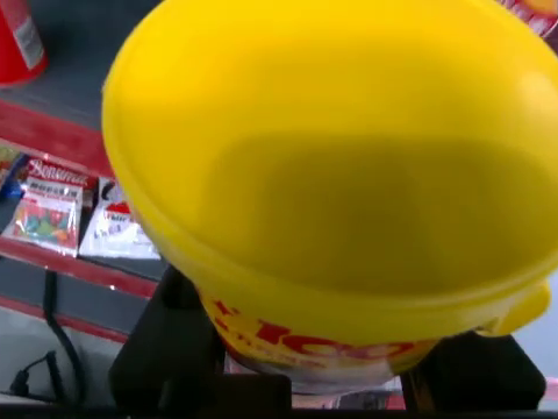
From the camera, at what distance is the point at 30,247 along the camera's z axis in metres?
0.644

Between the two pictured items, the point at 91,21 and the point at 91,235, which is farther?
the point at 91,235

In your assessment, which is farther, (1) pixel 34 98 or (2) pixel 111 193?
(2) pixel 111 193

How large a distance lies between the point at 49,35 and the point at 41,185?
1.330 ft

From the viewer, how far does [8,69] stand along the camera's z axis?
27.5 cm

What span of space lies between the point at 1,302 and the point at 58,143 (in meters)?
0.917

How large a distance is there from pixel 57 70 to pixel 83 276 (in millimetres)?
454

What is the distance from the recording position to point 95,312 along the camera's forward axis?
3.228 ft

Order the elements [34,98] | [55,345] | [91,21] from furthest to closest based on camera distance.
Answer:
1. [55,345]
2. [91,21]
3. [34,98]

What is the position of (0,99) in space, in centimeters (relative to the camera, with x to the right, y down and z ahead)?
(-21.6, -8.5, 28.9)

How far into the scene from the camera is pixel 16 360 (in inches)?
38.86

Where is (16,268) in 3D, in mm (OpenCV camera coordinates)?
(-701, 158, 995)

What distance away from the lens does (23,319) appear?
102.1 cm

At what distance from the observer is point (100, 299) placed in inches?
39.32

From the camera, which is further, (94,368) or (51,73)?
(94,368)

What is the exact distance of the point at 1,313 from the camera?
1.019 meters

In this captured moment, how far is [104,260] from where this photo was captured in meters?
0.652

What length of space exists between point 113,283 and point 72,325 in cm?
43.6

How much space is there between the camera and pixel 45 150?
310mm

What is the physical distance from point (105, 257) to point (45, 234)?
10.8 centimetres

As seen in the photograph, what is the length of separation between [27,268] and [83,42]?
2.920ft

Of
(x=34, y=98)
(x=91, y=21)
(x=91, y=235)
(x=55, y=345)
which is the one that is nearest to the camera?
(x=34, y=98)

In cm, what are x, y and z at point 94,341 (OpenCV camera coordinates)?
(-50.9, 36.4, 103.0)
